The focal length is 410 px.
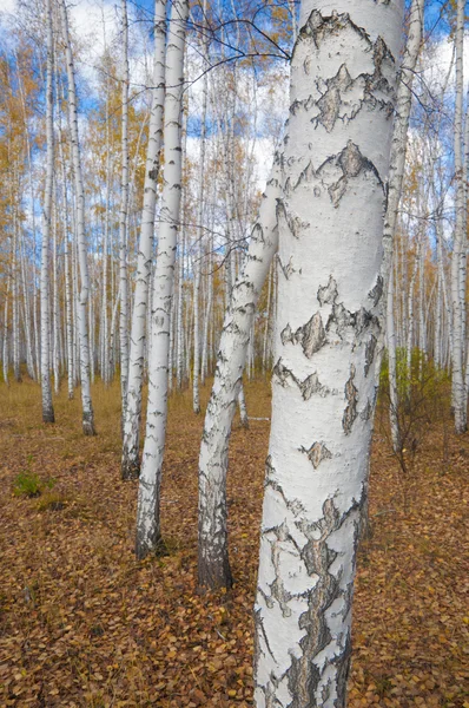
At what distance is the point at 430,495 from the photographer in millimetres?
5336

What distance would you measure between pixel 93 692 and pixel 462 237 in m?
8.86

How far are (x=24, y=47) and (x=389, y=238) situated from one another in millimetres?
13998

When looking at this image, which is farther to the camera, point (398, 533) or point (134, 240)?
point (134, 240)

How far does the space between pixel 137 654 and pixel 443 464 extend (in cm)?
525

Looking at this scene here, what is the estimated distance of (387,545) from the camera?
4133mm

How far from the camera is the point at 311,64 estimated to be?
88cm

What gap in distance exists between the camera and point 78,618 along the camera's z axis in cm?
307

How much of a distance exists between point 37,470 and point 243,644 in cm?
471

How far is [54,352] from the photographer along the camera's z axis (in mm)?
15336

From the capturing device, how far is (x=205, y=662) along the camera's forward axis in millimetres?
2607

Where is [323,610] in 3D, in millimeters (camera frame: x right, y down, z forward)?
(198, 570, 906)

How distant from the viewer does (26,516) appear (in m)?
4.78

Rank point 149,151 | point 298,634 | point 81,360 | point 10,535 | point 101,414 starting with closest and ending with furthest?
point 298,634 < point 10,535 < point 149,151 < point 81,360 < point 101,414

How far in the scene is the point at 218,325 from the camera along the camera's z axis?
1188 inches

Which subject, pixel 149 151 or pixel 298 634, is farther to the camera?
pixel 149 151

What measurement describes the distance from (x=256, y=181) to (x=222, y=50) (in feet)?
23.0

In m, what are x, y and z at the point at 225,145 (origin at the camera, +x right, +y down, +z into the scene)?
(-0.19, -4.43, 8.69)

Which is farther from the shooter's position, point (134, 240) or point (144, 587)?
point (134, 240)

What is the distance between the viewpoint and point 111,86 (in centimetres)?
1233

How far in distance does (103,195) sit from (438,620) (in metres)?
16.8

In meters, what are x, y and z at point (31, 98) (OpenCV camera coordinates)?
(-6.64, -8.33, 13.31)

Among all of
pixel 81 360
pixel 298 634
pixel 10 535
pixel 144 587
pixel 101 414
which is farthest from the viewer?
pixel 101 414
